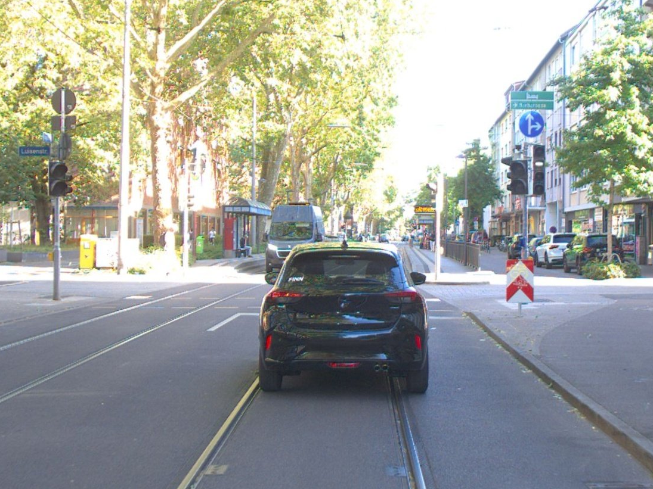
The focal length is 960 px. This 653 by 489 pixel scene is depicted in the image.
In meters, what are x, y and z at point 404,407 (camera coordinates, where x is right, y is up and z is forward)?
(0.72, -1.43, 8.85)

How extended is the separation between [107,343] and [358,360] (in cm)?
594

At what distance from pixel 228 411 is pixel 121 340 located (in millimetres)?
6082

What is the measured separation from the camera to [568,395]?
9339 millimetres

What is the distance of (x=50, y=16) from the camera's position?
3221 centimetres

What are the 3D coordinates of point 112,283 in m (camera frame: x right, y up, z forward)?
(-6.63, -1.15, 30.32)

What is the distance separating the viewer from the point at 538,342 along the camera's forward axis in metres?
13.3

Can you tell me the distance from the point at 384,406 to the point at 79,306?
1380 centimetres

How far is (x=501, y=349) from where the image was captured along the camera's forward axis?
13281 millimetres

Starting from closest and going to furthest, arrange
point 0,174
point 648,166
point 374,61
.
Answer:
point 648,166
point 0,174
point 374,61

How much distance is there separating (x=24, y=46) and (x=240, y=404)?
2915 centimetres

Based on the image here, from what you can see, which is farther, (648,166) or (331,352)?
(648,166)

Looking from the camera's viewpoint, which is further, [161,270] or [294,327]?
[161,270]

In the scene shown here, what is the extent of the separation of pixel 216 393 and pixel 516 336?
6.16 metres

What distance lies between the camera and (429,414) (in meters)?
8.30

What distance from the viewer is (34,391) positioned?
31.2ft

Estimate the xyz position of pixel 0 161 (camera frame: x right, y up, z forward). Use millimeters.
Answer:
(-17419, 4235, 52572)

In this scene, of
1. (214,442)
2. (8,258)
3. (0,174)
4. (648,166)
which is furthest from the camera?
(0,174)

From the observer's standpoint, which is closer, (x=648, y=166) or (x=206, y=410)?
(x=206, y=410)

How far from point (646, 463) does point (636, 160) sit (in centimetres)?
3011

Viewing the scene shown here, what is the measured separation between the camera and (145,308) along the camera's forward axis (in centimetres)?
2033

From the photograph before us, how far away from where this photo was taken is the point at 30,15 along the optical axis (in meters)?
31.7

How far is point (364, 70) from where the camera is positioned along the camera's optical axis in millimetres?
63912
